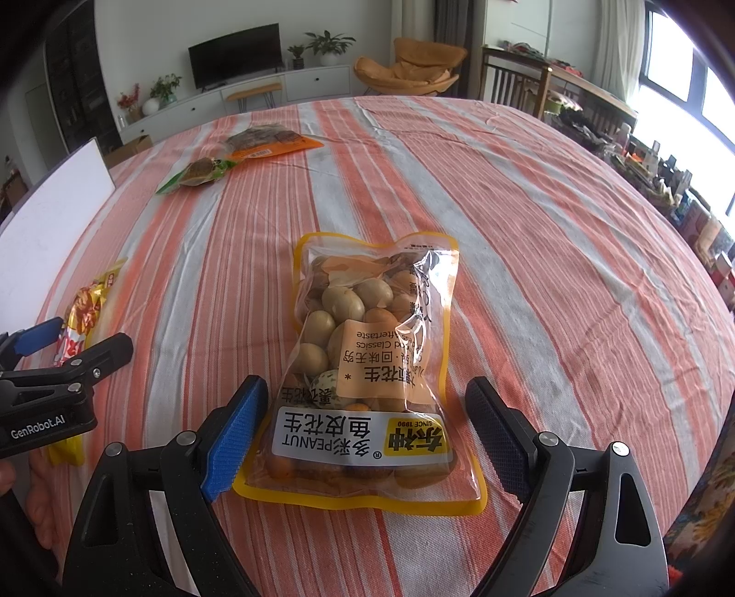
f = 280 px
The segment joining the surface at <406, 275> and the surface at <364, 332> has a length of 3.7 cm.
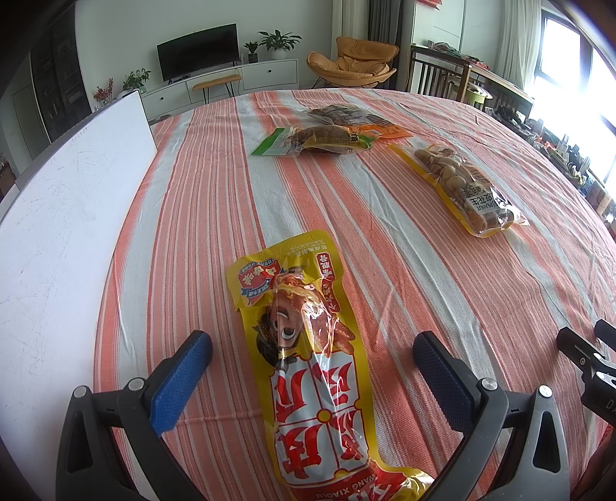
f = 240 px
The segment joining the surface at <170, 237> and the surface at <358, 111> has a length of 26.9 cm.
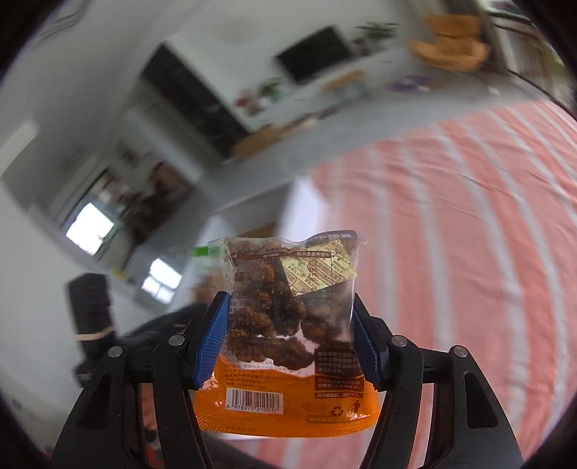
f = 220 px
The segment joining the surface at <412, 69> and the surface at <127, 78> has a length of 423.4 cm.
